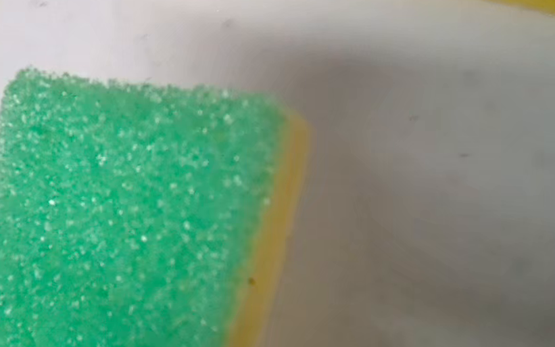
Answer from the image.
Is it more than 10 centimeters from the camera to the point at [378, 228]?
yep
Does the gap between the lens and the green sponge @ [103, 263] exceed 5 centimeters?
yep
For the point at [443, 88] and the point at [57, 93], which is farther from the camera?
the point at [443, 88]
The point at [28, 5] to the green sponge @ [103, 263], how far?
19.3 centimeters
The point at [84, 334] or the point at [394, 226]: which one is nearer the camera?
the point at [84, 334]
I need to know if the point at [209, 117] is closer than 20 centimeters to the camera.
yep
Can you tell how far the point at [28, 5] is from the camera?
22.2 centimeters
